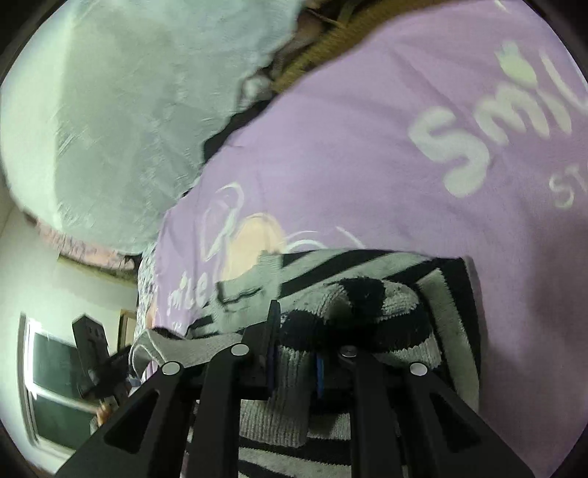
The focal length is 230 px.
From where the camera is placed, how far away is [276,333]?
9.8 centimetres

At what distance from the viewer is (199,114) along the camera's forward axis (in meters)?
0.46

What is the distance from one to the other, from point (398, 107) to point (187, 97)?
490 mm

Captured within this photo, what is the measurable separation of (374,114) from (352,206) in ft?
0.29

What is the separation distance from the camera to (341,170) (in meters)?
0.19

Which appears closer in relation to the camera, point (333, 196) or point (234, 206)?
point (333, 196)

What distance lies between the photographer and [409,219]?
0.465 ft

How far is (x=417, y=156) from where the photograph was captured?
5.52 inches

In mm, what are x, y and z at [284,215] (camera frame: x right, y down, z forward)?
(-12, -38, 246)

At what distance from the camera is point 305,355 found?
90 millimetres

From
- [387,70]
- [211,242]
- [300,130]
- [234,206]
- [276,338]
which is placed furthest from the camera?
[211,242]

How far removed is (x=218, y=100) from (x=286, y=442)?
588mm

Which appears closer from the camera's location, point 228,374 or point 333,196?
point 228,374

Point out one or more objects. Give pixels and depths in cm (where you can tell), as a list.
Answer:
- pale fleece cover [129, 110]: 38.6 cm
- window [48, 371]

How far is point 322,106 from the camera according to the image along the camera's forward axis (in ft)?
0.69

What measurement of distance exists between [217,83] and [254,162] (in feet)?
0.89

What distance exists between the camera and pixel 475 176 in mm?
106

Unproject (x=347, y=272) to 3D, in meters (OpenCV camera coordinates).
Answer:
(0.037, 0.016, 0.159)
